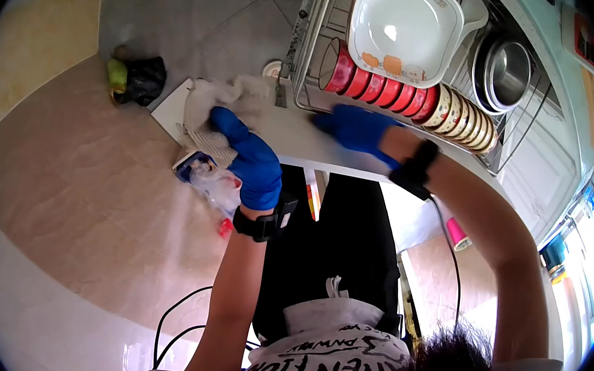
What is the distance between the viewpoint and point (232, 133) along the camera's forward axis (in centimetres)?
18.6

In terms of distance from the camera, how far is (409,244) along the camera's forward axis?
1974 mm

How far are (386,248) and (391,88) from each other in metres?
0.324

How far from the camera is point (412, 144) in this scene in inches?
8.78

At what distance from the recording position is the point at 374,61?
0.980 feet

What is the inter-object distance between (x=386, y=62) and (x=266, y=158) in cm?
26.5

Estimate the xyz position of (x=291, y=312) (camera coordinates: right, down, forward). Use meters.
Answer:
(-0.008, 0.203, 0.316)

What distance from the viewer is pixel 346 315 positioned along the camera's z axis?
0.301 m

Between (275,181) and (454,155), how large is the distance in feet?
1.698

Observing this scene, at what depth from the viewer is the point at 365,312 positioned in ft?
1.027

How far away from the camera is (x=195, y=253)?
848mm

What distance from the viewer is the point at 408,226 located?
6.111 feet

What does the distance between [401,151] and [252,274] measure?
238mm

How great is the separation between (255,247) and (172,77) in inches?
35.20

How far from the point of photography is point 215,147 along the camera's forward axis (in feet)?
0.586

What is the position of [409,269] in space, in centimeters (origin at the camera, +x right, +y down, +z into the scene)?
(113.4, 83.8, 191.7)

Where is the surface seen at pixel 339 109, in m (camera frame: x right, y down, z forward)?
(0.063, -0.113, 0.315)
